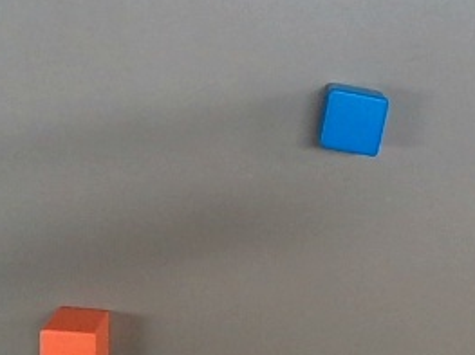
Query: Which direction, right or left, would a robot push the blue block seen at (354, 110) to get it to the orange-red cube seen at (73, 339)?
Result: left
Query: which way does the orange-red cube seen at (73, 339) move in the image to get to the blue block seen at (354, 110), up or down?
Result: up
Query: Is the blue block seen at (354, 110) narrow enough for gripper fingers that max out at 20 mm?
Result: no
